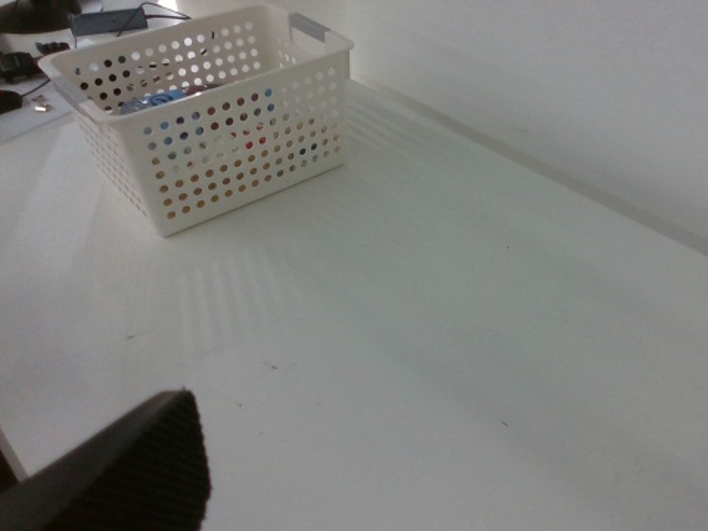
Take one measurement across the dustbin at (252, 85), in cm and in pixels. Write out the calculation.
Physical size ≈ 28.1 cm
Endpoints: (93, 151), (351, 45)
Apparent size = sqrt((351 - 93)^2 + (151 - 45)^2) = 279 px
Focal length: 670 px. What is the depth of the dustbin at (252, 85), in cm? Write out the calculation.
Distance from the camera = focal length * physical size / apparent size = 670 * 28.1 / 279 = 67.5 cm
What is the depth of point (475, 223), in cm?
70.9
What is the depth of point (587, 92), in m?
0.754
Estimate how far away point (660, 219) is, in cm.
76.3
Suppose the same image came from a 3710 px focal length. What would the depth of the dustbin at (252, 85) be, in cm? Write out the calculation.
Distance from the camera = focal length * physical size / apparent size = 3710 * 28.1 / 279 = 373.7 cm
